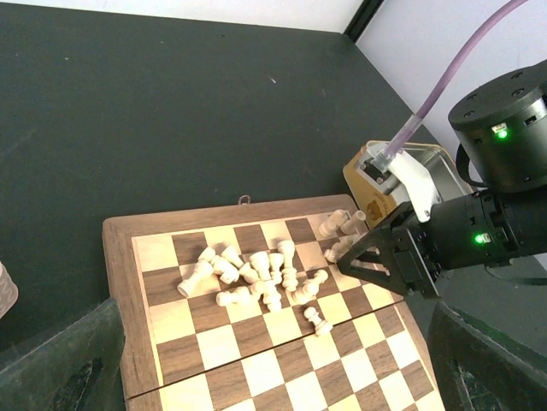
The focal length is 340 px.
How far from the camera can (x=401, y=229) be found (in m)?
0.259

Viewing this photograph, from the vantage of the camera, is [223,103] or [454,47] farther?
[454,47]

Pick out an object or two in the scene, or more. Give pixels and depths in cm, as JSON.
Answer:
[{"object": "tin", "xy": [376, 184], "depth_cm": 28.8}]

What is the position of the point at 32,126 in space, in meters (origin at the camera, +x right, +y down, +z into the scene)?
(-0.242, -0.081, 0.330)

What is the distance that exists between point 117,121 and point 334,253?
0.284 meters

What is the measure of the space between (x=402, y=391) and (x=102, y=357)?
313 mm

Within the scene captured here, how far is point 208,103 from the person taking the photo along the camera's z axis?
1.487 ft

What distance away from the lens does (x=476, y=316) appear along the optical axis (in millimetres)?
448

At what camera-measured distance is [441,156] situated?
54.2 cm

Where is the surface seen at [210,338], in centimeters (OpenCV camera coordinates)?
(-5.2, 10.5, 26.9)

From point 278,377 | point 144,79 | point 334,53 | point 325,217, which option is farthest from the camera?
point 334,53

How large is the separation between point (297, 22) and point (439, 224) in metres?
0.600

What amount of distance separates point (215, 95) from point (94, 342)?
0.433 m

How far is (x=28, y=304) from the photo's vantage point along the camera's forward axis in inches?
9.93

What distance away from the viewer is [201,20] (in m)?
0.556

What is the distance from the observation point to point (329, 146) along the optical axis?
513 millimetres

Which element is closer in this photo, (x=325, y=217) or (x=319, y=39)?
(x=325, y=217)

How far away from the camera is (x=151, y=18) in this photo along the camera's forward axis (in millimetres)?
505
